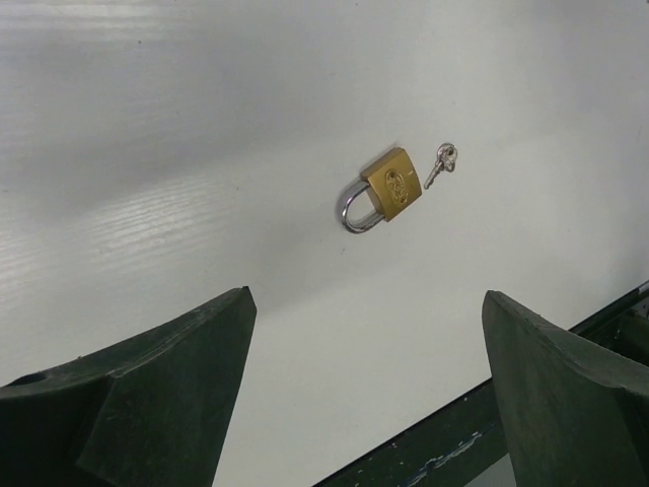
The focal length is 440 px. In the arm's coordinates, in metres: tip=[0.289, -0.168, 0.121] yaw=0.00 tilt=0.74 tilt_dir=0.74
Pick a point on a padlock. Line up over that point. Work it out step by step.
Padlock: pixel (390, 180)
Going straight down, the gripper lands at: (258, 207)
Error right in the image ≈ 0.082 m
Error up in the image ≈ 0.005 m
Image right, in the arm's axes = (cos(yaw), sin(yaw)) = (cos(0.00), sin(0.00)) = (1.000, 0.000)
Image up, in the arm's axes = (-sin(yaw), cos(yaw)) = (0.000, 1.000)
Move = error right × image right + error up × image up = 0.082 × (1.000, 0.000) + 0.005 × (0.000, 1.000) = (0.082, 0.005) m
New position = tip + move = (0.289, -0.168) + (0.082, 0.005) = (0.371, -0.163) m
Length of the move = √(0.082² + 0.005²) = 0.082 m
Lined up before the move (within 0.02 m)? 0.082 ≥ 0.02, so no
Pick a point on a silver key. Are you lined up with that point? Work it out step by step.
Silver key: pixel (447, 152)
Going straight down, the gripper lands at: (258, 207)
Error right in the image ≈ 0.136 m
Error up in the image ≈ 0.014 m
Image right, in the arm's axes = (cos(yaw), sin(yaw)) = (cos(0.00), sin(0.00)) = (1.000, 0.000)
Image up, in the arm's axes = (-sin(yaw), cos(yaw)) = (0.000, 1.000)
Move = error right × image right + error up × image up = 0.136 × (1.000, 0.000) + 0.014 × (0.000, 1.000) = (0.136, 0.014) m
New position = tip + move = (0.289, -0.168) + (0.136, 0.014) = (0.425, -0.154) m
Length of the move = √(0.136² + 0.014²) = 0.137 m
Lined up (within 0.02 m)? 0.137 ≥ 0.02, so no
